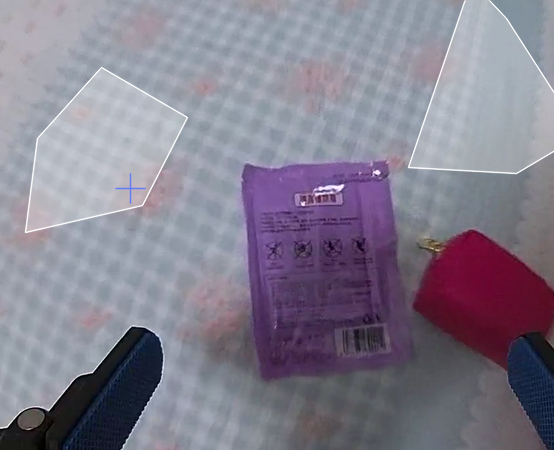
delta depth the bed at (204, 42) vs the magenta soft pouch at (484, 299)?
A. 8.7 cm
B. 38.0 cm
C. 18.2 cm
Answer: A.
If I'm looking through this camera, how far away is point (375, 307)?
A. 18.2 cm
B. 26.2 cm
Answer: B.
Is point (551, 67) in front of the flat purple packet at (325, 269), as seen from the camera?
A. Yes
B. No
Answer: B.
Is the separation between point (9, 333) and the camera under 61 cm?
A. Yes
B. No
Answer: A.
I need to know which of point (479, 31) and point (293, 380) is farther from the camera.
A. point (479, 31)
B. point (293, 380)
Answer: A.
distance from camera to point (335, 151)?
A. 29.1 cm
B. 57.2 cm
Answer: A.
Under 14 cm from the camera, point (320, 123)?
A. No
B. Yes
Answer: A.
